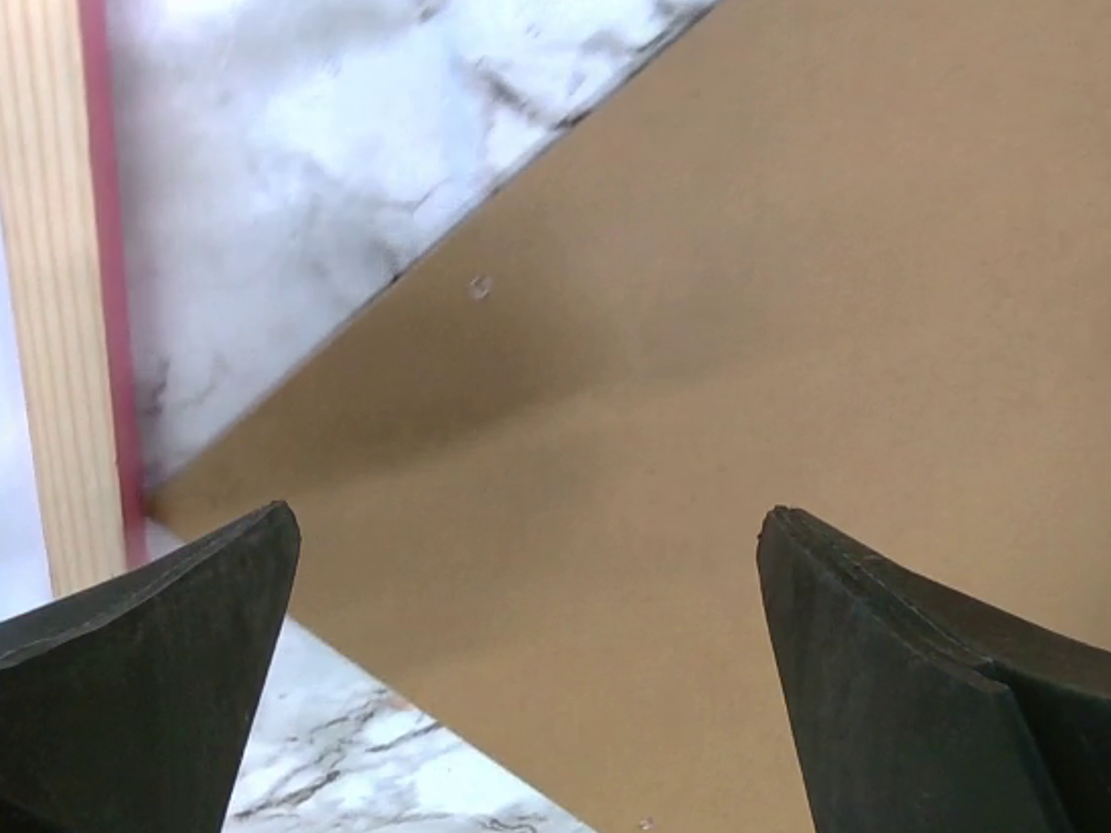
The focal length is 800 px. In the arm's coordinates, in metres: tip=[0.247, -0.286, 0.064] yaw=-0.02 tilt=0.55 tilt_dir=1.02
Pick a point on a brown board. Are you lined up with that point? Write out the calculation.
Brown board: at (864, 268)
Spot straight below the gripper: (478, 429)
Offset right in the picture ~ 0.102 m
Offset up in the picture ~ 0.034 m
Picture right, in the arm's axes = (cos(yaw), sin(yaw)) = (cos(-0.02), sin(-0.02)) = (1.000, -0.020)
Picture up, in the arm's axes = (-sin(yaw), cos(yaw)) = (0.020, 1.000)
Move = offset right * picture right + offset up * picture up = 0.102 * (1.000, -0.020) + 0.034 * (0.020, 1.000) = (0.103, 0.032) m
Target = tip + move = (0.247, -0.286) + (0.103, 0.032) = (0.350, -0.254) m
Length of the move = sqrt(0.103**2 + 0.032**2) = 0.108 m
Lined up (within 0.02 m)? 0.108 >= 0.02, so no
